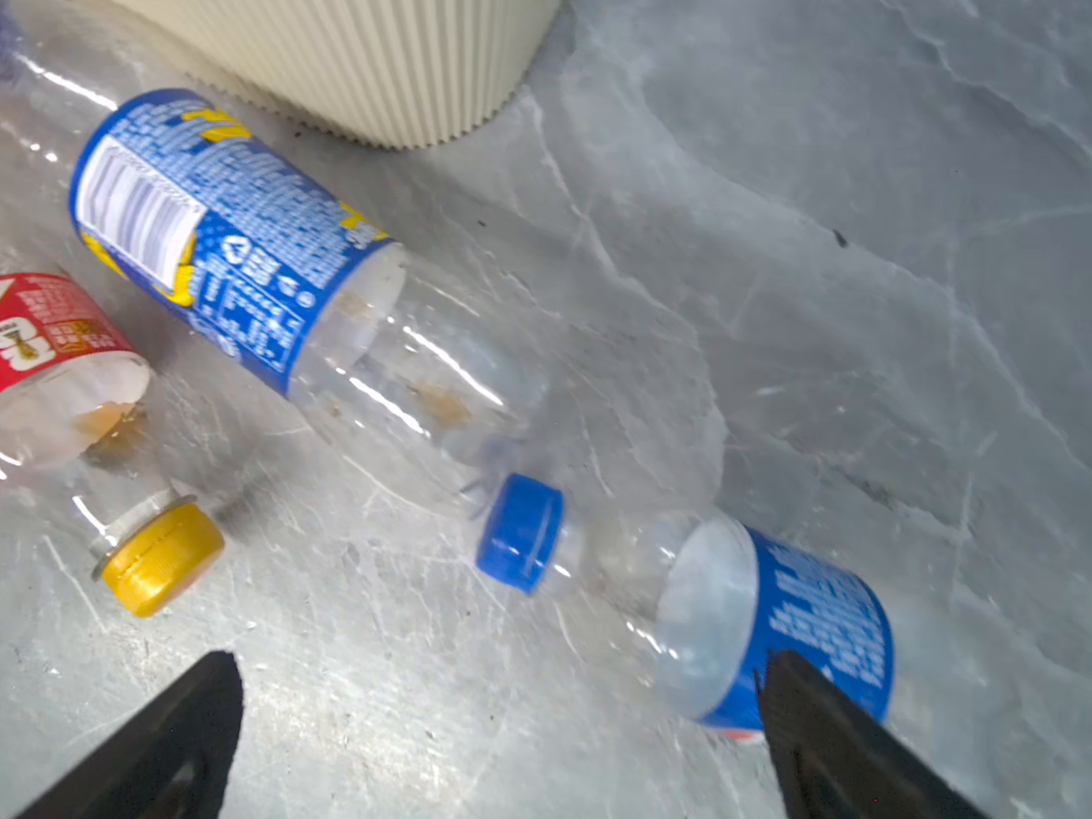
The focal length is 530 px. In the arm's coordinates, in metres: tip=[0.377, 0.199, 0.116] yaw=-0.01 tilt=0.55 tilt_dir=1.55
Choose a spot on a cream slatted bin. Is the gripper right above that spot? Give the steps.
Cream slatted bin: pixel (372, 25)
Where the gripper would land: (491, 581)
Error right in the image ≈ -0.029 m
Error up in the image ≈ 0.134 m
Image right, in the arm's axes = (cos(yaw), sin(yaw)) = (cos(-0.01), sin(-0.01)) = (1.000, -0.010)
Image up, in the arm's axes = (-sin(yaw), cos(yaw)) = (0.010, 1.000)
Move = error right × image right + error up × image up = -0.029 × (1.000, -0.010) + 0.134 × (0.010, 1.000) = (-0.028, 0.134) m
Goal = tip + move = (0.377, 0.199) + (-0.028, 0.134) = (0.349, 0.333) m
Length of the move = √((-0.028)² + 0.134²) = 0.137 m
Lined up (within 0.02 m)? 0.137 ≥ 0.02, so no
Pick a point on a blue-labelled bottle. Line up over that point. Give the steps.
Blue-labelled bottle: pixel (77, 124)
Where the gripper would land: (491, 581)
Error right in the image ≈ -0.114 m
Error up in the image ≈ 0.119 m
Image right, in the arm's axes = (cos(yaw), sin(yaw)) = (cos(-0.01), sin(-0.01)) = (1.000, -0.010)
Image up, in the arm's axes = (-sin(yaw), cos(yaw)) = (0.010, 1.000)
Move = error right × image right + error up × image up = -0.114 × (1.000, -0.010) + 0.119 × (0.010, 1.000) = (-0.113, 0.120) m
Goal = tip + move = (0.377, 0.199) + (-0.113, 0.120) = (0.264, 0.319) m
Length of the move = √((-0.113)² + 0.120²) = 0.165 m
Lined up before the move (within 0.02 m)? 0.165 ≥ 0.02, so no
